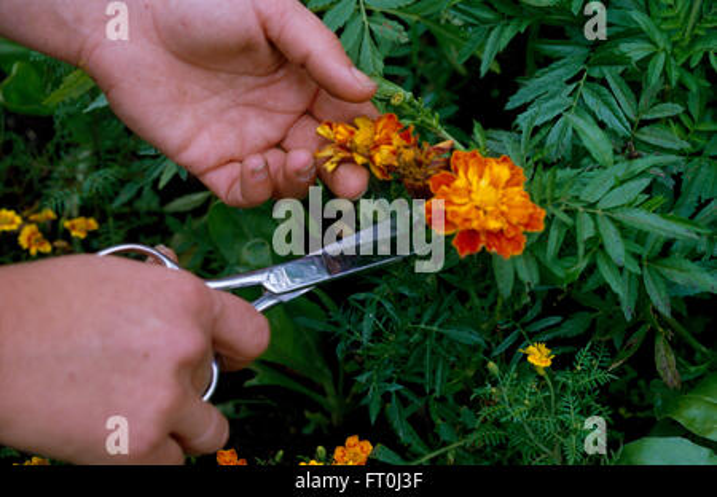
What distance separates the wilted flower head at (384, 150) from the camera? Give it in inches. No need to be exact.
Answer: I'd estimate 20 inches.
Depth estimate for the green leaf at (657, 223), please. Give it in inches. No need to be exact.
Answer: The green leaf at (657, 223) sits about 20 inches away.
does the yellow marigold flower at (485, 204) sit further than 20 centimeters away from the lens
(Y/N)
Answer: Y
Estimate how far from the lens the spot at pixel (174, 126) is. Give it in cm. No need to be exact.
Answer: Around 60 centimeters.
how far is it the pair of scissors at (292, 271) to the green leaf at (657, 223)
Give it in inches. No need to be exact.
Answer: 7 inches
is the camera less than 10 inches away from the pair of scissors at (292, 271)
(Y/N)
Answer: N
